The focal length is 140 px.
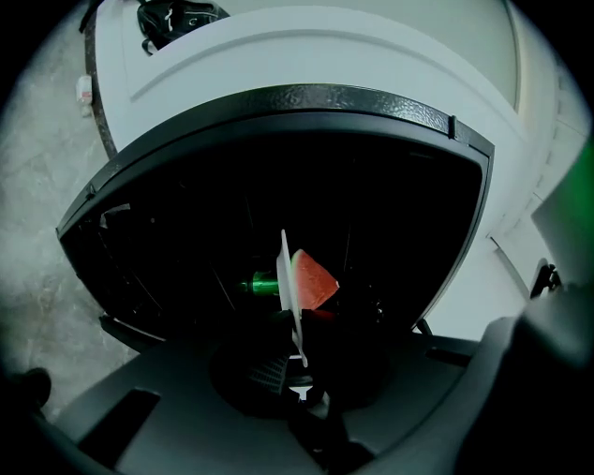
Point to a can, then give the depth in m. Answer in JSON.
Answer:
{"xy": [260, 282], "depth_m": 0.325}

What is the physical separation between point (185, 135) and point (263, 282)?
31.1 centimetres

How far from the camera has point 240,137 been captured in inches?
2.92

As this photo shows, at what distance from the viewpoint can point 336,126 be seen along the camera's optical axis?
2.87 inches

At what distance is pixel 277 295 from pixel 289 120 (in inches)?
13.44

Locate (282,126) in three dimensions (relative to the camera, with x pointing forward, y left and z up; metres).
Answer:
(0.072, 0.009, 0.067)

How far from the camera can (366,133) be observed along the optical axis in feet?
0.242

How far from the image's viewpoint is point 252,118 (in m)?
0.069

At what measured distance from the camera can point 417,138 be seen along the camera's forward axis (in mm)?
73

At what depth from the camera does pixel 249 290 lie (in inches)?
12.84

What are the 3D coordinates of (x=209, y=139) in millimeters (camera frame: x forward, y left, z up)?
(73, 57, 64)

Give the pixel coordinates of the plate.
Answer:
(290,279)

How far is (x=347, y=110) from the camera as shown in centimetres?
6.7

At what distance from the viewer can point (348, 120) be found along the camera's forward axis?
7.1 centimetres

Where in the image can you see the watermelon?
(314, 280)
